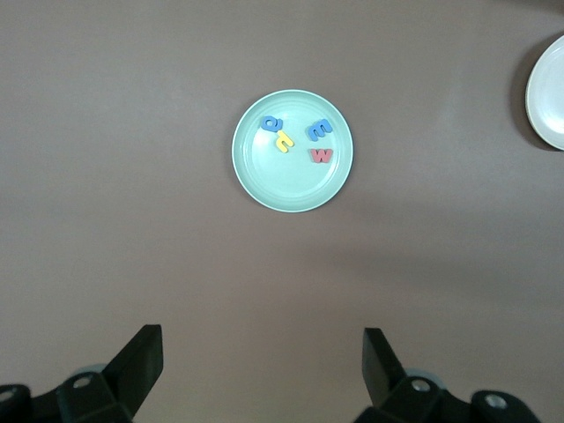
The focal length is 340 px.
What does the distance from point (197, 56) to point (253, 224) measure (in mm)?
295

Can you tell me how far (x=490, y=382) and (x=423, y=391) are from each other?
0.736 meters

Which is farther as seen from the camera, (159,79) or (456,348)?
(456,348)

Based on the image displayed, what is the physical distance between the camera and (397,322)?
2.125ft

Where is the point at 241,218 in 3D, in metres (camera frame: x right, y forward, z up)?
(-0.077, 0.606, -0.005)

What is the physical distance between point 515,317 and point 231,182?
59.8cm

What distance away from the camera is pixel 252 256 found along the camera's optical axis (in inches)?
24.38

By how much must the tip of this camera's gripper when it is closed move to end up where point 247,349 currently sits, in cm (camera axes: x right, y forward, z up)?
(-6.1, 48.6, -19.4)

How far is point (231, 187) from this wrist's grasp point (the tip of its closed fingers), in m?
0.454

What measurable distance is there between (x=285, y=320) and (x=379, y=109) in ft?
1.359

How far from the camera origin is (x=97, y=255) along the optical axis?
0.612 metres

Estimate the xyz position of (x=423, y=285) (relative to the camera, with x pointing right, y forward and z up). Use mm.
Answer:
(259, 636, -131)

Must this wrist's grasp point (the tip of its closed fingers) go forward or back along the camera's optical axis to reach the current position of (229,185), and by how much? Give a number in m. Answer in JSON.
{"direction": "forward", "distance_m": 0.432}

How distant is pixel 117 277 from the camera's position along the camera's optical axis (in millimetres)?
619

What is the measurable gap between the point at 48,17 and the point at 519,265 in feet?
3.023

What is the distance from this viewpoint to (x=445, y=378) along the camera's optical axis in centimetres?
67.1

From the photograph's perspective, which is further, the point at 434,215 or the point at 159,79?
the point at 434,215

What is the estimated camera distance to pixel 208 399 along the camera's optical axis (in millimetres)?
667

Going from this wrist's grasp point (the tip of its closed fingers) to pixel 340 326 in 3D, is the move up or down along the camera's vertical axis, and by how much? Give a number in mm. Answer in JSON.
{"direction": "down", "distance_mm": 149}

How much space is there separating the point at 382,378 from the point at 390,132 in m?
0.531

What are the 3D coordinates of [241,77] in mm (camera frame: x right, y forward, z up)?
(-71, 567, 228)

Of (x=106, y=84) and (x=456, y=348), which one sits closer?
(x=106, y=84)

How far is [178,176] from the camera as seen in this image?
23.30 inches

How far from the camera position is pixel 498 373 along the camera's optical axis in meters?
0.671

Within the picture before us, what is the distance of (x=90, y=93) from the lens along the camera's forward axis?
56.5 centimetres
